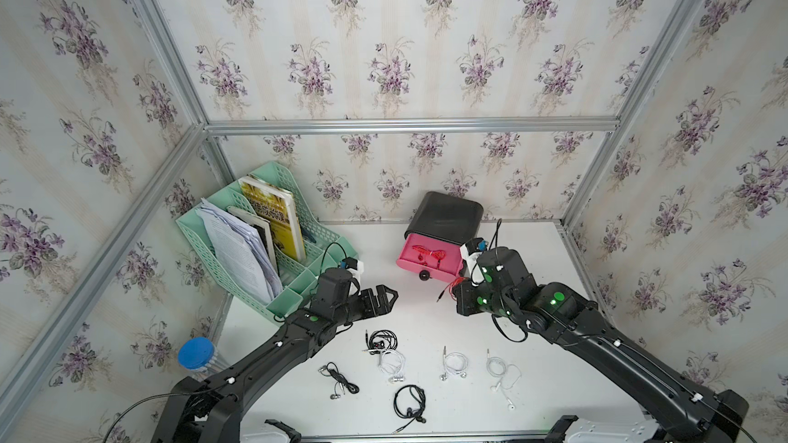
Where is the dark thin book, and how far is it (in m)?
(261, 225), 0.929 m
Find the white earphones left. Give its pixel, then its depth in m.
(391, 362), 0.897 m
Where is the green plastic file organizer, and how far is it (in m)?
(323, 255), 1.027 m
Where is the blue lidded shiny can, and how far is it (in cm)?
(193, 351), 71.3 cm
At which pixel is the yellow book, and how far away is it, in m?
(276, 205), 0.933 m
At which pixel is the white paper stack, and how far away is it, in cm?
(237, 243), 84.8 cm
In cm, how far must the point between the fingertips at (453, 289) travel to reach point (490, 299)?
15.8
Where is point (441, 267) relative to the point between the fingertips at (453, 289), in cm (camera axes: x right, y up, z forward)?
-0.2, 4.2, 19.6
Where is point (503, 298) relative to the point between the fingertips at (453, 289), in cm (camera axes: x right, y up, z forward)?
4.3, 0.9, -22.1
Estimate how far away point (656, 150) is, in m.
0.861
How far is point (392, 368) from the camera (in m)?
0.888
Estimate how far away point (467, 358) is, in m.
0.899
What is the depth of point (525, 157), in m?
1.080
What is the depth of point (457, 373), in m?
0.862
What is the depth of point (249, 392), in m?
0.458
